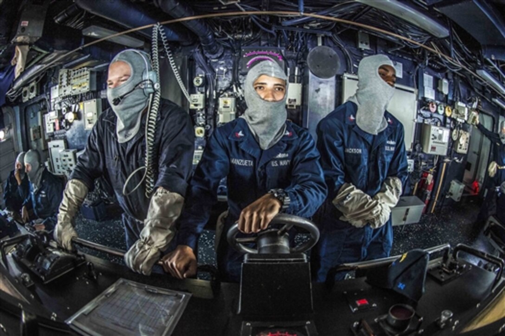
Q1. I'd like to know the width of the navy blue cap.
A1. 6.7 inches

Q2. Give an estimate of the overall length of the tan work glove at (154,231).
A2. 14.9 inches

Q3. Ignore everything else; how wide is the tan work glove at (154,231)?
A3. 5.1 inches

